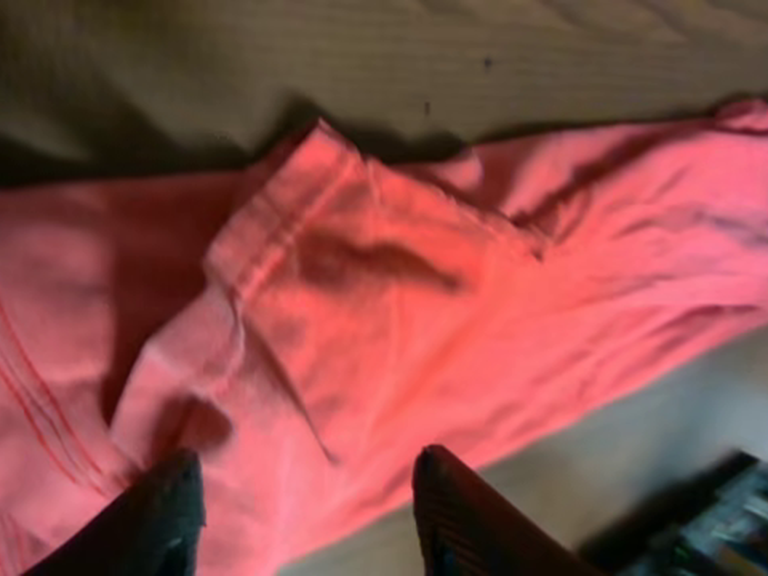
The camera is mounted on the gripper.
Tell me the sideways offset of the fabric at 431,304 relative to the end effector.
Right: 1.8 in.
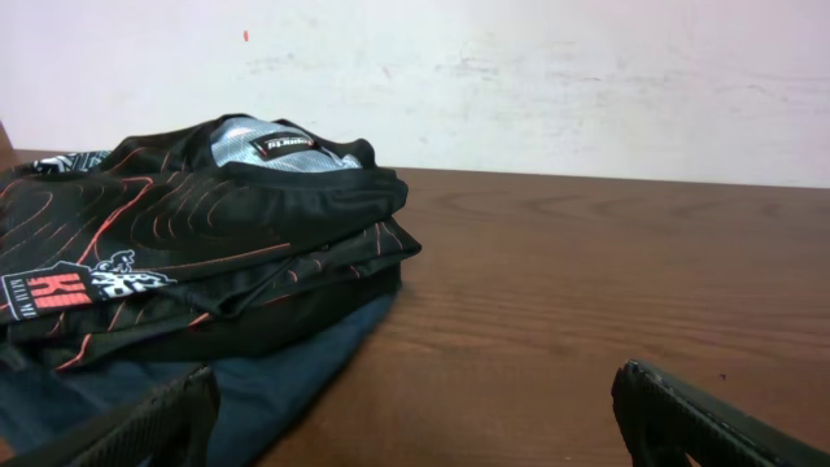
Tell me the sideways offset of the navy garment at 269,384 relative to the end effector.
Left: 3.3 in.
